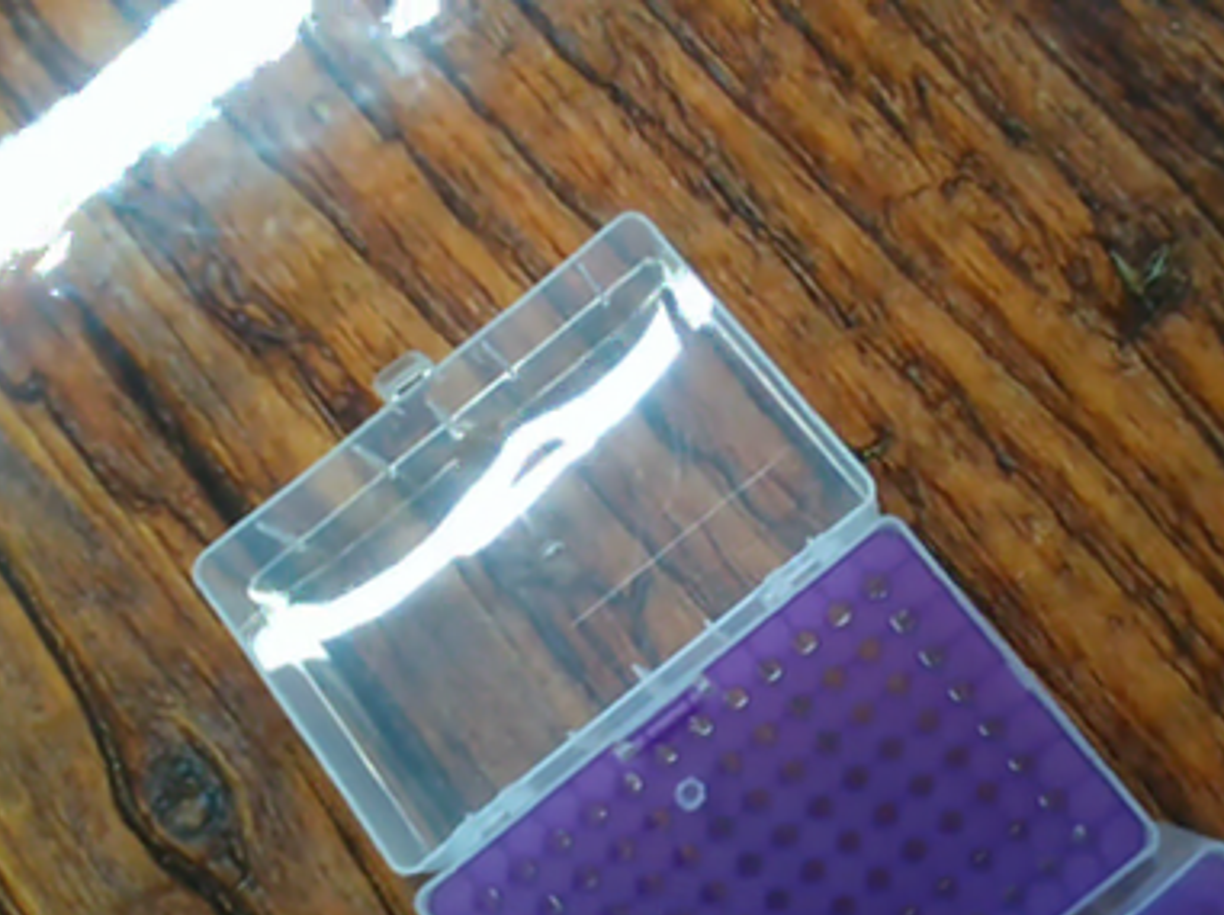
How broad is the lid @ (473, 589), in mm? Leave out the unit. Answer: 136
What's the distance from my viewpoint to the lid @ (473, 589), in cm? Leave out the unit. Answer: 33.2
